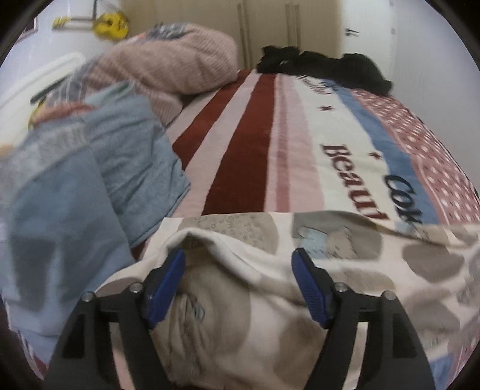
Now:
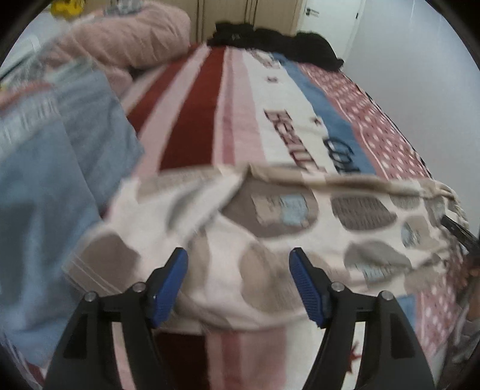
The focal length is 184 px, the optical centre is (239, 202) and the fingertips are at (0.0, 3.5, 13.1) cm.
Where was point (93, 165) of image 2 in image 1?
[131, 196]
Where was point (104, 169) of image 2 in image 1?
[143, 200]
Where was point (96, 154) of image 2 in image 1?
[136, 184]
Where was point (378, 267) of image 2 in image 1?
[431, 333]
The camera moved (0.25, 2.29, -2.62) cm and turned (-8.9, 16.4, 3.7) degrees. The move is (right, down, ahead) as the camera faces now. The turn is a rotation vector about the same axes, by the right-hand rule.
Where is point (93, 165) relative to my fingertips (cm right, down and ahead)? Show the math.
In image 1: (131, 196)
Lens distortion: too large to triangulate
Depth by eye ≈ 19.1 cm
Right of the camera ≈ -20.0 cm
Down from the camera ≈ -5.0 cm
From the fingertips = (right, down, depth) − fingertips = (-20.0, -5.0, 19.1) − (0.0, 3.5, 13.1) = (-20.0, -8.5, 6.0) cm
Would closing now pinch that exact spot? no
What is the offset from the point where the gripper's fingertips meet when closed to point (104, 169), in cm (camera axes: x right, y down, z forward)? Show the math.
In image 1: (143, 200)
Lens distortion: too large to triangulate
Depth by eye ≈ 19.8 cm
Right of the camera ≈ -18.3 cm
Down from the camera ≈ -4.5 cm
From the fingertips = (right, down, depth) − fingertips = (-18.3, -4.5, 19.8) − (0.0, 3.5, 13.1) = (-18.3, -8.0, 6.7) cm
Would closing now pinch that exact spot? no
